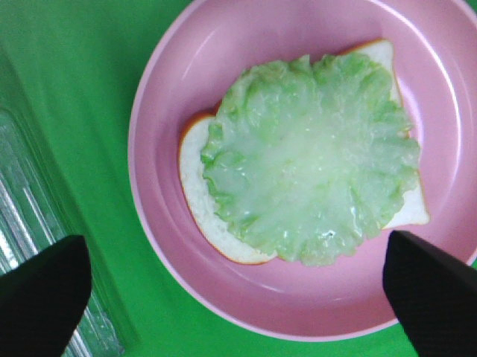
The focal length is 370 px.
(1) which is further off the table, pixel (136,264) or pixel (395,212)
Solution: pixel (395,212)
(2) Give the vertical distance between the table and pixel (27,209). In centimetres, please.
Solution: 0.0 cm
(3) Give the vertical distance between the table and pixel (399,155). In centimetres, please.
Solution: 2.5 cm
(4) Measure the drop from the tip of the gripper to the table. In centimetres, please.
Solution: 11.2 cm
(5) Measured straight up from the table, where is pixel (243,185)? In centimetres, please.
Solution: 2.9 cm
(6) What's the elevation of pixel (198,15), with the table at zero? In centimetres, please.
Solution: 2.7 cm
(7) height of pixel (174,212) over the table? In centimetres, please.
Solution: 1.8 cm
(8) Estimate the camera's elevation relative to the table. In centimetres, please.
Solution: 22.4 cm
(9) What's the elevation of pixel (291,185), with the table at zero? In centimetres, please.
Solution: 2.7 cm
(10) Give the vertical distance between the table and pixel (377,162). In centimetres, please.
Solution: 2.6 cm
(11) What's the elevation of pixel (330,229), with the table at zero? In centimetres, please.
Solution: 2.8 cm
